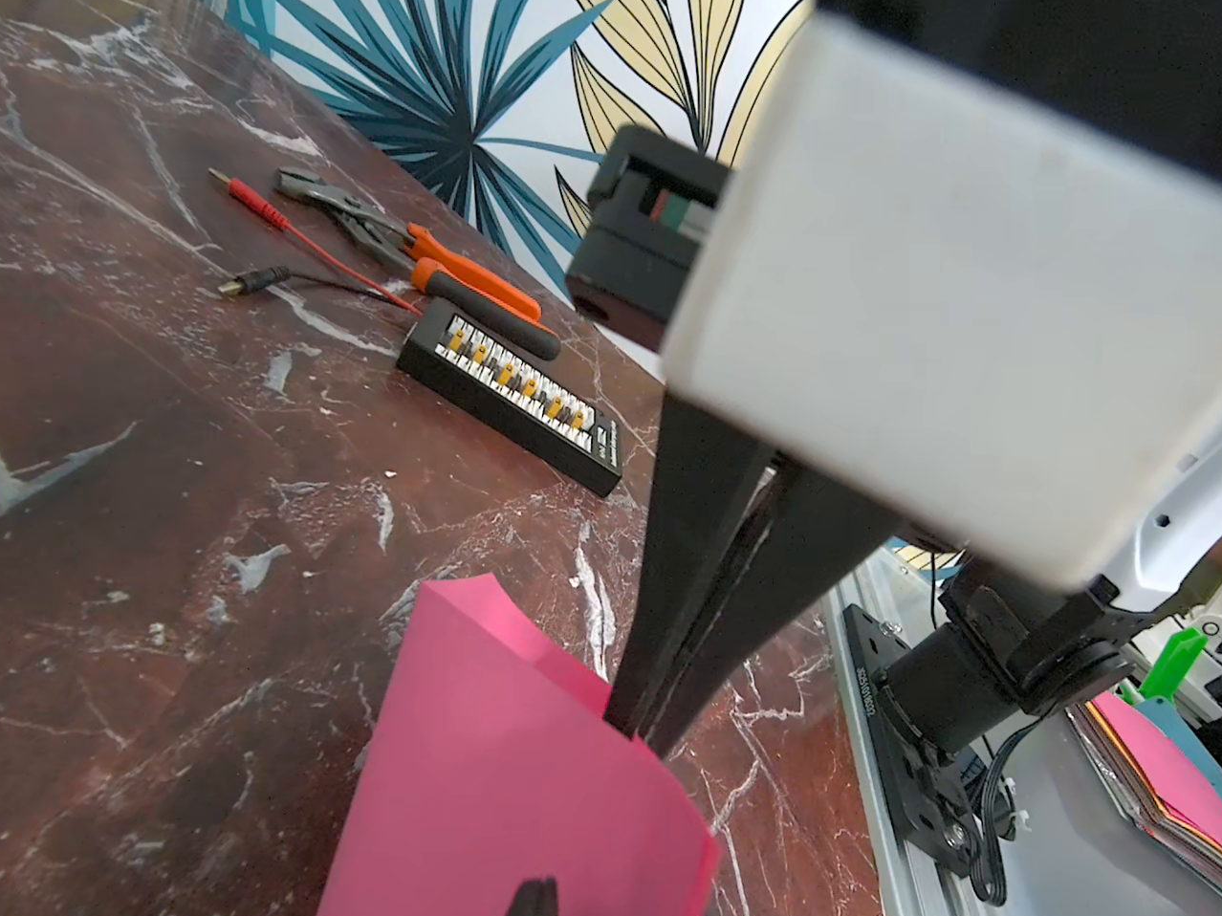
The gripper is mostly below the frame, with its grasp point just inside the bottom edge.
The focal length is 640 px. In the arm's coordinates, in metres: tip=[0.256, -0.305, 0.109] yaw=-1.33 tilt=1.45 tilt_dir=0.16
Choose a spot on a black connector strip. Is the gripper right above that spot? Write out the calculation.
Black connector strip: at (517, 394)
Spot straight below the gripper: (602, 900)
Offset right in the image ≈ -0.009 m
Offset up in the image ≈ 0.311 m
Image right, in the arm's axes = (cos(yaw), sin(yaw)) = (cos(-1.33), sin(-1.33)) = (0.238, -0.971)
Image up, in the arm's axes = (-sin(yaw), cos(yaw)) = (0.971, 0.238)
Move = offset right · image right + offset up · image up = -0.009 · (0.238, -0.971) + 0.311 · (0.971, 0.238) = (0.300, 0.083) m
New position = tip + move = (0.256, -0.305) + (0.300, 0.083) = (0.556, -0.222) m
Distance to move = √(0.300² + 0.083²) = 0.311 m
Lined up (within 0.02 m)? 0.311 ≥ 0.02, so no
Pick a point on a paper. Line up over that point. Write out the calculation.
Paper: at (478, 811)
Spot straight below the gripper: (602, 900)
Offset right in the image ≈ -0.012 m
Offset up in the image ≈ 0.021 m
Image right, in the arm's axes = (cos(yaw), sin(yaw)) = (cos(-1.33), sin(-1.33)) = (0.238, -0.971)
Image up, in the arm's axes = (-sin(yaw), cos(yaw)) = (0.971, 0.238)
Move = offset right · image right + offset up · image up = -0.012 · (0.238, -0.971) + 0.021 · (0.971, 0.238) = (0.018, 0.017) m
New position = tip + move = (0.256, -0.305) + (0.018, 0.017) = (0.274, -0.288) m
Distance to move = √(0.018² + 0.017²) = 0.025 m
Lined up to begin with (within 0.02 m)? 0.025 ≥ 0.02, so no
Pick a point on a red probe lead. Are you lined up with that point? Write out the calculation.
Red probe lead: at (250, 200)
Spot straight below the gripper: (602, 900)
Offset right in the image ≈ -0.186 m
Offset up in the image ≈ 0.359 m
Image right, in the arm's axes = (cos(yaw), sin(yaw)) = (cos(-1.33), sin(-1.33)) = (0.238, -0.971)
Image up, in the arm's axes = (-sin(yaw), cos(yaw)) = (0.971, 0.238)
Move = offset right · image right + offset up · image up = -0.186 · (0.238, -0.971) + 0.359 · (0.971, 0.238) = (0.304, 0.266) m
New position = tip + move = (0.256, -0.305) + (0.304, 0.266) = (0.560, -0.039) m
Distance to move = √(0.304² + 0.266²) = 0.404 m
Lined up (within 0.02 m)? 0.404 ≥ 0.02, so no
